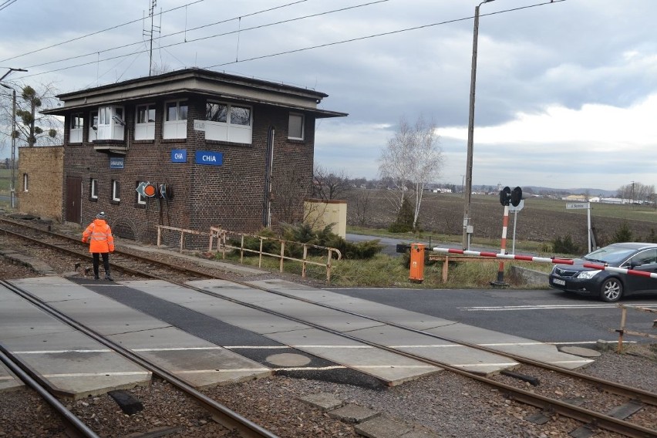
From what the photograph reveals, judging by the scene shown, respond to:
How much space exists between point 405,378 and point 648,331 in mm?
6358

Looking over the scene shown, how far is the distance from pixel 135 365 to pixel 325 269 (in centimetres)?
1072

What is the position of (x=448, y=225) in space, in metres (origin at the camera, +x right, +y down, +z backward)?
(8.87, 0.48, -45.06)

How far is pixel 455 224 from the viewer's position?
53.9m

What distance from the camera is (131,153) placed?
87.6 feet

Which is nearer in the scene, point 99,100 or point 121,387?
point 121,387

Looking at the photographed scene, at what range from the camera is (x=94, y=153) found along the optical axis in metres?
30.0

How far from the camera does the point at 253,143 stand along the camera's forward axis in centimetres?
2434

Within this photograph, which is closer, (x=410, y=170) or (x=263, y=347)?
(x=263, y=347)

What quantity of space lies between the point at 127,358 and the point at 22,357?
51.2 inches

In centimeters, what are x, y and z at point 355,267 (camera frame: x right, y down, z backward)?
(82, 145, -1830)

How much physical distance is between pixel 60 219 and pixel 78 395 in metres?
30.7

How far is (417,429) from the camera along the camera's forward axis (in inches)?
244

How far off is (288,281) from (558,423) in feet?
32.6

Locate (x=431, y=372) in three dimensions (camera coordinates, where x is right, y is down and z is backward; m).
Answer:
(1.37, 2.04, -8.10)

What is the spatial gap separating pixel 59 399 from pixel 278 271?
443 inches

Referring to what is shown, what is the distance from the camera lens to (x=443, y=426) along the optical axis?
6410mm

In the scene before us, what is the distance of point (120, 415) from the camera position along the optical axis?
622 centimetres

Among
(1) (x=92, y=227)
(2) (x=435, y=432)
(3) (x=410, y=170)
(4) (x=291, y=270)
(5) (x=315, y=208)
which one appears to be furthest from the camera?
(3) (x=410, y=170)

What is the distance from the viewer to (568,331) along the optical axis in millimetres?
11406

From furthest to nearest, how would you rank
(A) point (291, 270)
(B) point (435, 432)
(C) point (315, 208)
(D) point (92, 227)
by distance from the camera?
(C) point (315, 208) > (A) point (291, 270) > (D) point (92, 227) > (B) point (435, 432)

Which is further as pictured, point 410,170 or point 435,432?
point 410,170

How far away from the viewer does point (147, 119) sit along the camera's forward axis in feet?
84.8
